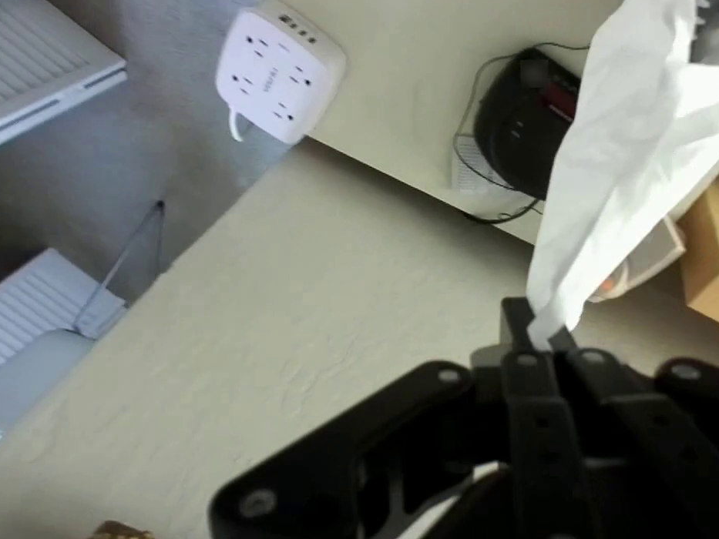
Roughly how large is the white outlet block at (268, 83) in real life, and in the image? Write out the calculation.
Physical span ≈ 11.7 cm
Edge pixels: (246, 118), (308, 21)
Apparent span = √((308 − 246)² + (118 − 21)²) = 115 px
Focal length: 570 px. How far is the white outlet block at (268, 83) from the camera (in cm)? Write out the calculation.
Distance from the camera = focal length × physical span ÷ apparent span = 570 × 11.7 ÷ 115 = 58.0 cm
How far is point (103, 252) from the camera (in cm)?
179.7
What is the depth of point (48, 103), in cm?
122.7
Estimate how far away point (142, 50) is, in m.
1.292
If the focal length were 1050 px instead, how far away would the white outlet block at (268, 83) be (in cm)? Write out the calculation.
Distance from the camera = focal length × physical span ÷ apparent span = 1050 × 11.7 ÷ 115 = 106.8 cm
